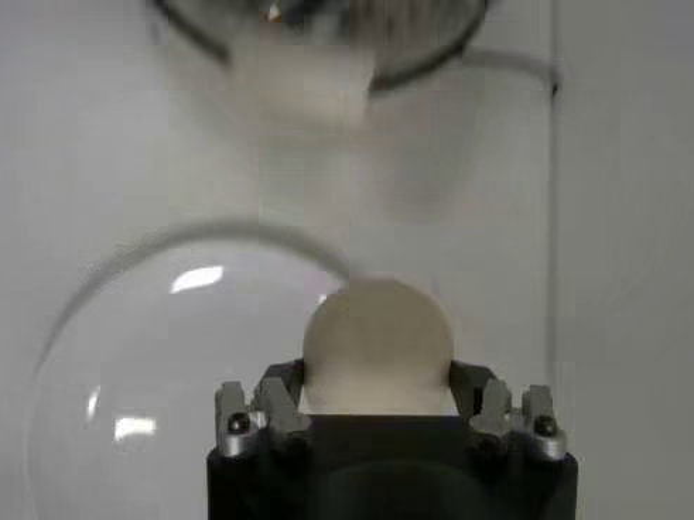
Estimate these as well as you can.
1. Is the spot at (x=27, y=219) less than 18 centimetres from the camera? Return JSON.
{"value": false}
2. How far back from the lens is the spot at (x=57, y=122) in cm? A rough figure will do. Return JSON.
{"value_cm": 39}
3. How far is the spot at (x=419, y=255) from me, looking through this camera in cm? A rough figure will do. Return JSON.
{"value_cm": 45}
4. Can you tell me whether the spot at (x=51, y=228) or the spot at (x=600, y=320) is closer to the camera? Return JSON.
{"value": "spot at (x=51, y=228)"}
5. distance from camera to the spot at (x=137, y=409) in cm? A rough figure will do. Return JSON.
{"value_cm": 38}
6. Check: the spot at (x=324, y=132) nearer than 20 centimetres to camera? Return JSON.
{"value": false}
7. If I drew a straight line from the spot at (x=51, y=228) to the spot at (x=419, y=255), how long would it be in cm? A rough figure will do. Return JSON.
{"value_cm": 32}
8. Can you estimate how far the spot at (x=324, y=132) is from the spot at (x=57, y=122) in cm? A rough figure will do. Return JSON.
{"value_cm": 23}
